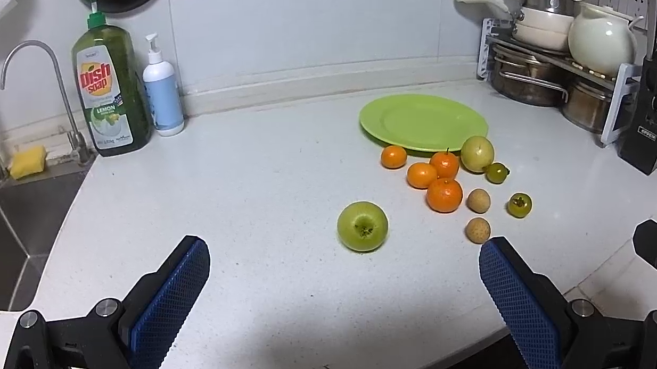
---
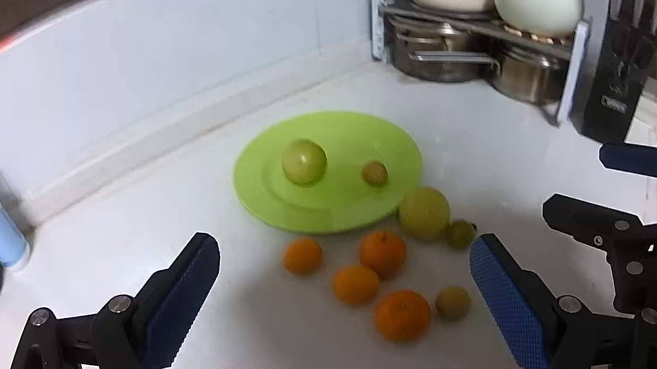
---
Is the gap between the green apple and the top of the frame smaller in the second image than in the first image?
Yes.

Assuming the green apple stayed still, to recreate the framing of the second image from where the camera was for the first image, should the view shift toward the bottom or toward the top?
Toward the bottom.

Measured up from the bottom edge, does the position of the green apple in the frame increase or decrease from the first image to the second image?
Increase.

